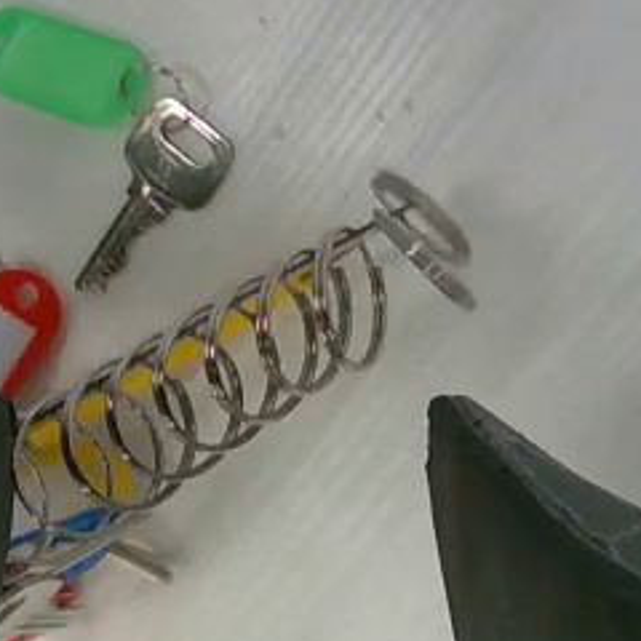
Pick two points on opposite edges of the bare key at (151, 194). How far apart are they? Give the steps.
Actual size ≈ 5.0 cm
Edges: (88, 289), (202, 118)
Apparent size = √((202 - 88)² + (289 - 118)²) = 206 px
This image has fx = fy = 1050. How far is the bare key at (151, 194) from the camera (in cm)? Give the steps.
Distance from the camera = focal length × actual size / apparent size = 1050 × 5.0 / 206 = 25.5 cm
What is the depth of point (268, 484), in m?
0.240
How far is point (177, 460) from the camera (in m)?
0.242
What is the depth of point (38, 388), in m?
0.261
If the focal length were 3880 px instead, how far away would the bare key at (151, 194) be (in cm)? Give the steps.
Distance from the camera = focal length × actual size / apparent size = 3880 × 5.0 / 206 = 94.2 cm
